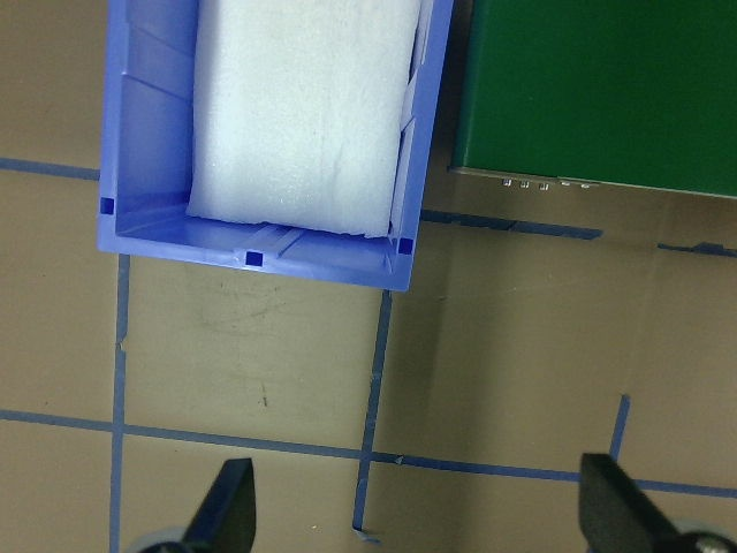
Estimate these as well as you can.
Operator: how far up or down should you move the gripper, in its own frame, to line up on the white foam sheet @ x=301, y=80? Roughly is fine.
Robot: It's 19 cm up in the gripper's frame.
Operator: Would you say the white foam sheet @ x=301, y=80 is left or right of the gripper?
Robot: Left, I think.
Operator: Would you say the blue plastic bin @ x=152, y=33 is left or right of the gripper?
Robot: Left, I think.
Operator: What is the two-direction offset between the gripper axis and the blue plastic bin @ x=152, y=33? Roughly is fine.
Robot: Shift 15 cm left and 20 cm up.
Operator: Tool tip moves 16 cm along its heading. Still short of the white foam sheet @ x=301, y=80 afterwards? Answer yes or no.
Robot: yes
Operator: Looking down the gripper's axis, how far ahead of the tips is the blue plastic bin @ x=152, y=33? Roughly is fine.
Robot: It's 21 cm.
